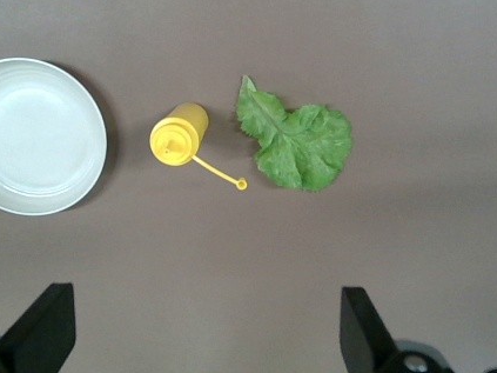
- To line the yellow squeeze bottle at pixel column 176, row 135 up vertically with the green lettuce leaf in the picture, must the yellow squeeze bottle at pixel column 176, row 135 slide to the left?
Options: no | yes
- no
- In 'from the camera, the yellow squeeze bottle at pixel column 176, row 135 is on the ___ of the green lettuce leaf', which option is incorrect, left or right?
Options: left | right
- right
